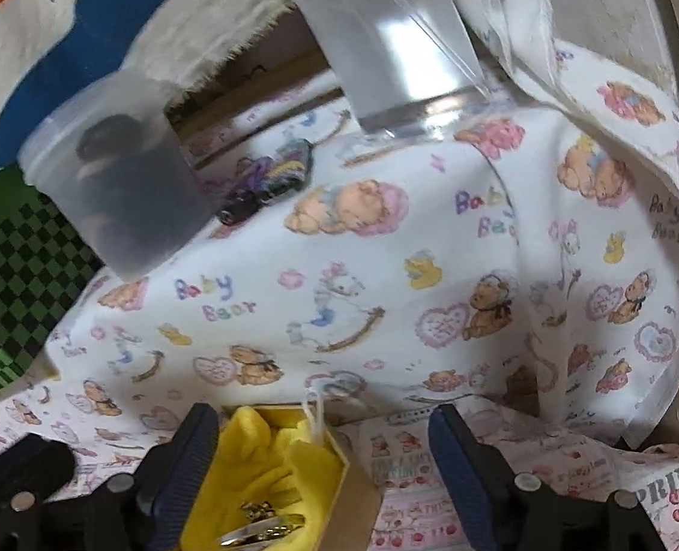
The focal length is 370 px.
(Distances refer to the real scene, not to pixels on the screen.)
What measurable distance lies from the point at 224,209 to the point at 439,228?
9.9 centimetres

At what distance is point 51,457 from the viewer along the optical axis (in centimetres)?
9.1

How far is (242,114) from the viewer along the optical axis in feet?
0.75

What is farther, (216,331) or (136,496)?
(216,331)

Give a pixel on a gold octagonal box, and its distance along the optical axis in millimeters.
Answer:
[346, 514], 136 millimeters

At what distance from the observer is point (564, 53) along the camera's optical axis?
0.14m

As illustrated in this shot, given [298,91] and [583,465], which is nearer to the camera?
[583,465]

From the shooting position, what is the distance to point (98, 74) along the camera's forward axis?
192 mm

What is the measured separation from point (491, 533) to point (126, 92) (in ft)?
0.73

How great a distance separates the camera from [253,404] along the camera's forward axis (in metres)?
0.21

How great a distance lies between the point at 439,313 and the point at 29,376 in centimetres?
30.2

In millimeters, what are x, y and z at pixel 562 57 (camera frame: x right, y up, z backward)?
(110, 111, -133)

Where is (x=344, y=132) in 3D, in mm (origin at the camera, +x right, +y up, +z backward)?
(4, 90, -217)

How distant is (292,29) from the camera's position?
0.843 feet

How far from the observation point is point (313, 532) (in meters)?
0.13

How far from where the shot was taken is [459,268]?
15.6cm

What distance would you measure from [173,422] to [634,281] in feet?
1.00

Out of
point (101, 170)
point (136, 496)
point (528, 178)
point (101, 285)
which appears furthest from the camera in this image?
point (101, 285)
